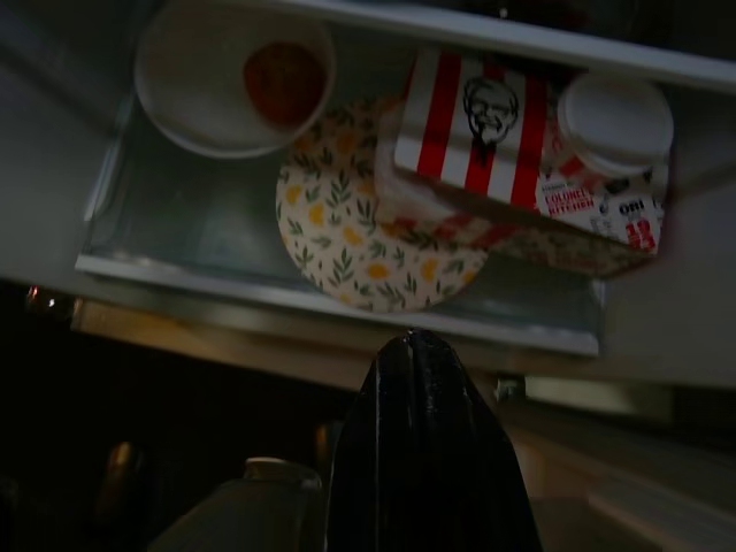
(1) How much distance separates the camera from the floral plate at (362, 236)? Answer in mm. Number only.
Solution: 324
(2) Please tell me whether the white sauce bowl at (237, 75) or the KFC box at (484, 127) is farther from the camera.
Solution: white sauce bowl
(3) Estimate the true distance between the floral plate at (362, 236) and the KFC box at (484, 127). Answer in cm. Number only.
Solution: 11.2
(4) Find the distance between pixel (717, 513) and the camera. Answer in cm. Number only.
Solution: 20.1
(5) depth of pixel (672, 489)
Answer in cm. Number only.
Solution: 22.8
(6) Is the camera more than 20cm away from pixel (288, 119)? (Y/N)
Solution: Y
